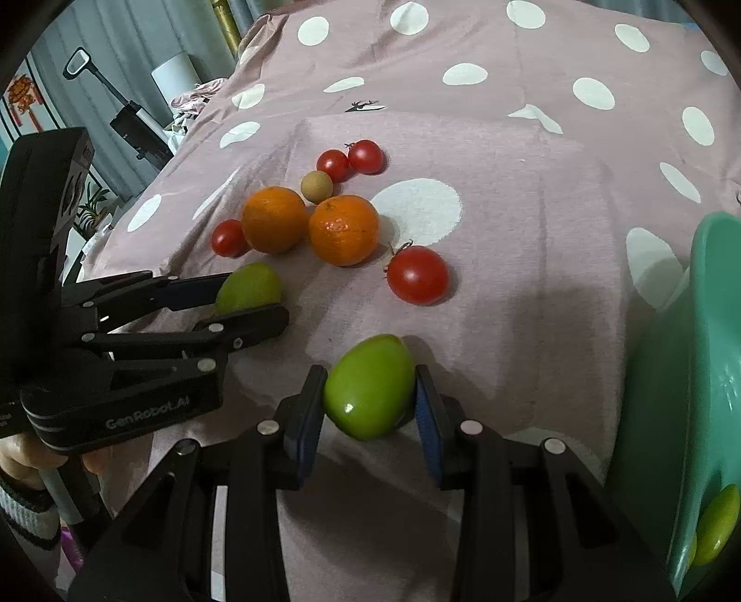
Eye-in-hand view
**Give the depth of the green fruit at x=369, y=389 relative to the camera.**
9.4 cm

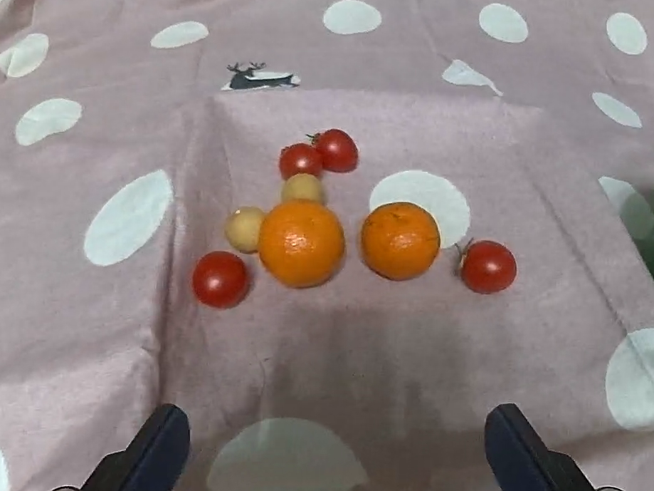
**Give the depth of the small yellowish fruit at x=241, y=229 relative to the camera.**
23.7 cm

